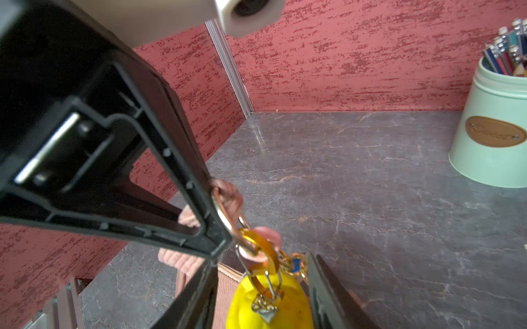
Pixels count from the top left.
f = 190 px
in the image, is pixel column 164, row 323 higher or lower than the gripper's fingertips lower
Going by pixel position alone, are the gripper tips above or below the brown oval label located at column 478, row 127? below
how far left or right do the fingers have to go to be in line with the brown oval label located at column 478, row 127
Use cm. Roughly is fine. right by 30
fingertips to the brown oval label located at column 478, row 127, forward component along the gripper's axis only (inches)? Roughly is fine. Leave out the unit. 7
